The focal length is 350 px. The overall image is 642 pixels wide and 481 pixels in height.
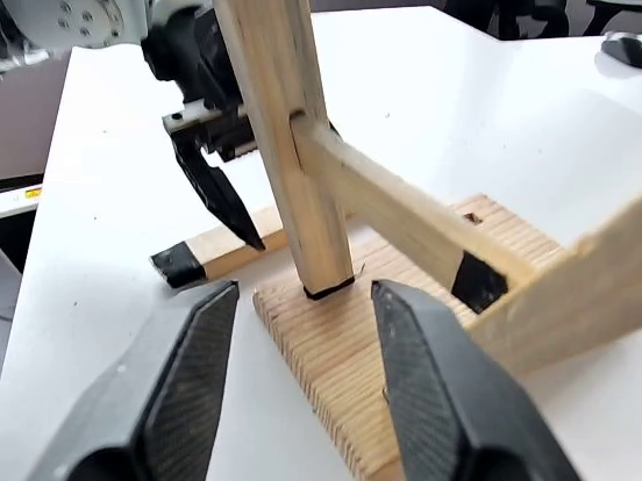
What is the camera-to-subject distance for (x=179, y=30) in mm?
242

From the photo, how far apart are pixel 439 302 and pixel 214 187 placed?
0.604 feet

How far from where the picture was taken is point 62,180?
36.7 centimetres

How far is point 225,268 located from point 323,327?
0.341ft

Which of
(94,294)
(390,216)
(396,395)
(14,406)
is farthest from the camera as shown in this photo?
(94,294)

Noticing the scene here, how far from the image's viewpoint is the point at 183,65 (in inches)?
9.47

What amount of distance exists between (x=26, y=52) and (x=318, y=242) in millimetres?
244

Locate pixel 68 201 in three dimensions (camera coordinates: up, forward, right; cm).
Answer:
(3.7, 34.1, -24.2)

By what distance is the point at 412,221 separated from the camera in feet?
0.435

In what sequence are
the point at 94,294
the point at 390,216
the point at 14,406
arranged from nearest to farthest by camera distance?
the point at 390,216, the point at 14,406, the point at 94,294

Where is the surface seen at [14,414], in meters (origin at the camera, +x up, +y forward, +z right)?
(-0.101, 0.196, -0.179)

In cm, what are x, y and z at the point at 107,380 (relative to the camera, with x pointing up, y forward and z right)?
(-2.4, 5.9, -3.7)

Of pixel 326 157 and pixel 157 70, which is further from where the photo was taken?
pixel 157 70

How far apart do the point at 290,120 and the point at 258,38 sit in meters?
0.035

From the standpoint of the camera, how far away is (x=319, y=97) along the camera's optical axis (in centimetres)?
17.6

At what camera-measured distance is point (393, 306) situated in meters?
0.082

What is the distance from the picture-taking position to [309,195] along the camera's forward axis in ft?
0.641

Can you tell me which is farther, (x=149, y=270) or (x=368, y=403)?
(x=149, y=270)

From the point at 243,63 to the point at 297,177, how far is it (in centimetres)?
5.6

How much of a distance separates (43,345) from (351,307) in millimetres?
207

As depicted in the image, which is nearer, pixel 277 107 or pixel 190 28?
pixel 277 107

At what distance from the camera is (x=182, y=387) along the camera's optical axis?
0.062 meters

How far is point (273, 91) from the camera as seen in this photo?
0.166 metres
